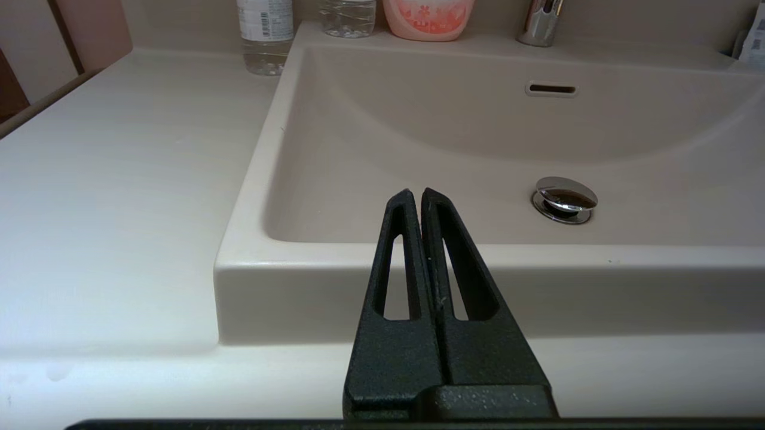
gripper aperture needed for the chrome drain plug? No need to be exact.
58 millimetres or so.
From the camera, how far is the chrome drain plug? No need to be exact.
408 millimetres or so.
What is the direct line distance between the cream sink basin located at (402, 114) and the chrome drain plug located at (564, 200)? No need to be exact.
I get 201 millimetres.
